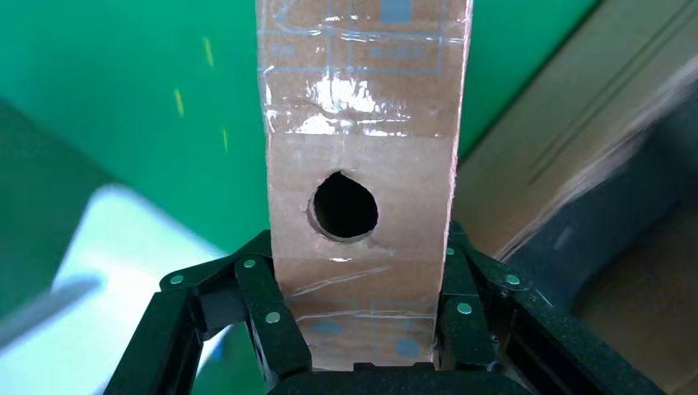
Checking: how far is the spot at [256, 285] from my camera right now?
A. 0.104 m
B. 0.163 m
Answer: A.
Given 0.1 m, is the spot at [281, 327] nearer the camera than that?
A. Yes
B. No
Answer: A.
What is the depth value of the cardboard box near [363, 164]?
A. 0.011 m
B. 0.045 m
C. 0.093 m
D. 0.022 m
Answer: C.
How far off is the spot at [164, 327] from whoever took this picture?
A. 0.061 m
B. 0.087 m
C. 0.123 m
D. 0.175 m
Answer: B.
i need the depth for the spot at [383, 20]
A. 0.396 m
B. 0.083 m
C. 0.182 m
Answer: B.
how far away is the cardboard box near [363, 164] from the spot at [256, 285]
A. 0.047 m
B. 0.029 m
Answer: A.
